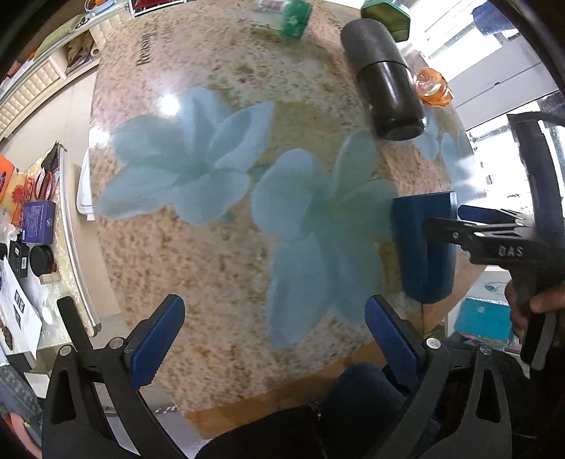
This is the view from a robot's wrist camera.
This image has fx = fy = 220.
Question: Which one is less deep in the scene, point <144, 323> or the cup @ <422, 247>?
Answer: point <144, 323>

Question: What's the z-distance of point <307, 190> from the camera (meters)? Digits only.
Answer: 0.20

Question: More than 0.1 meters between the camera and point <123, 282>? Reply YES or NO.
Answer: YES

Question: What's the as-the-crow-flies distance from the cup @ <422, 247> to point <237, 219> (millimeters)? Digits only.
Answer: 181

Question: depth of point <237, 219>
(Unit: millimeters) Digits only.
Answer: 188

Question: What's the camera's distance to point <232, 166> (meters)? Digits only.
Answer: 0.19

